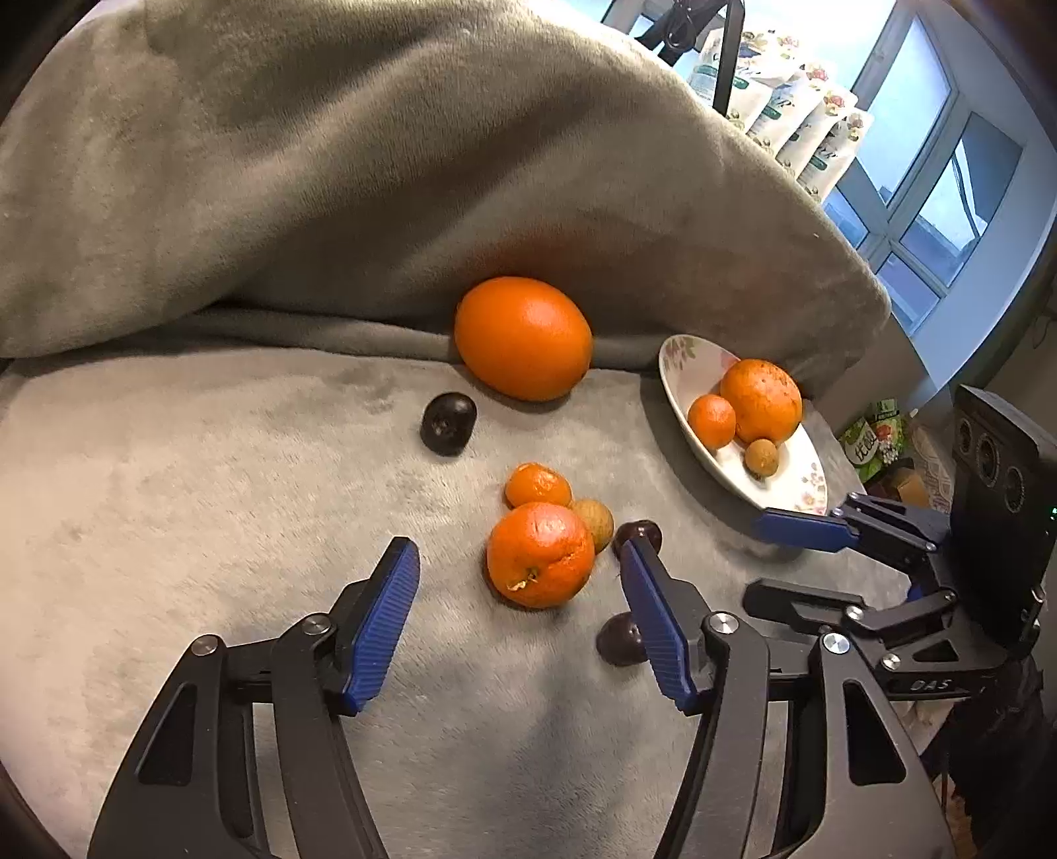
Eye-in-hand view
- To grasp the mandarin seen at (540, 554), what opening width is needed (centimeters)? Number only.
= 4.1
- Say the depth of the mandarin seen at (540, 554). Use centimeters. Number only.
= 13.7
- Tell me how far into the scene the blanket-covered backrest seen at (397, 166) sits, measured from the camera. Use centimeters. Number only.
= 13.0
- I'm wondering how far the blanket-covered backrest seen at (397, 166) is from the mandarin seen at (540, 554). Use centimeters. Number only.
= 15.9
